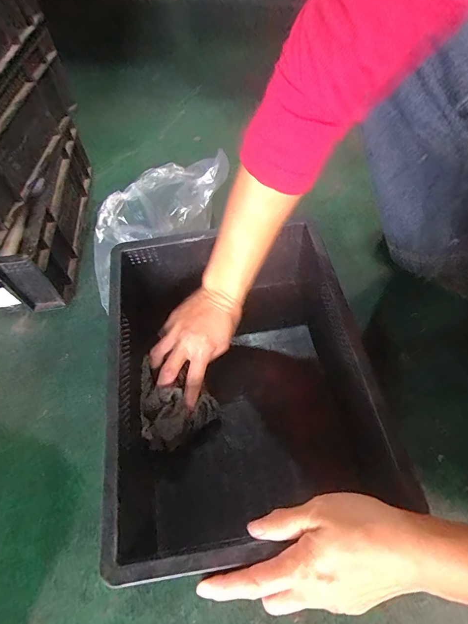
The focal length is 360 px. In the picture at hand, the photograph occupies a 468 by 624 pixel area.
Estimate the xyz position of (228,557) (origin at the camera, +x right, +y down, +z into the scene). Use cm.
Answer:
(-0.4, 17.6, 25.8)

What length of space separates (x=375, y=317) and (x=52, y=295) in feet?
1.492

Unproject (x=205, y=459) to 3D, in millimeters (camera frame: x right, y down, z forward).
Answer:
(-32, 166, 406)

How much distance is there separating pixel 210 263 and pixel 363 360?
18.9cm

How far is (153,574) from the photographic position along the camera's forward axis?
25.6 cm

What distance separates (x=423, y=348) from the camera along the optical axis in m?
0.478

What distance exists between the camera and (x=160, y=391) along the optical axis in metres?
0.388

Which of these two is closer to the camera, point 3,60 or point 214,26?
point 3,60

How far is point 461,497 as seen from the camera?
37.9cm

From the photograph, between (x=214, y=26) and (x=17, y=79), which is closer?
(x=17, y=79)

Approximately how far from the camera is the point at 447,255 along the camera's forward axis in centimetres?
44.6

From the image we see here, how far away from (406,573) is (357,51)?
0.321 m

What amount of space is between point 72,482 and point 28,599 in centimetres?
10.5

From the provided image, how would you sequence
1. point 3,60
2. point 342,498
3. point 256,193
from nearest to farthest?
point 342,498 → point 256,193 → point 3,60

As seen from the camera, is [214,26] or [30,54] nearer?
[30,54]

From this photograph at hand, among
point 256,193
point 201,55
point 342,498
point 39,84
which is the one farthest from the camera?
point 201,55

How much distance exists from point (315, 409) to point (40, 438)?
32.9 centimetres

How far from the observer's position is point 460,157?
332 millimetres

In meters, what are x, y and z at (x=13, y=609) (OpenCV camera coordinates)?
(-0.211, 0.284, 0.344)

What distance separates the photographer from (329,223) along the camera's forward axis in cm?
63.3

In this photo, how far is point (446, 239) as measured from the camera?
1.420 ft

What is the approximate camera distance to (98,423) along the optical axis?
43.3 centimetres

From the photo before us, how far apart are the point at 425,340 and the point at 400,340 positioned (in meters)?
0.033
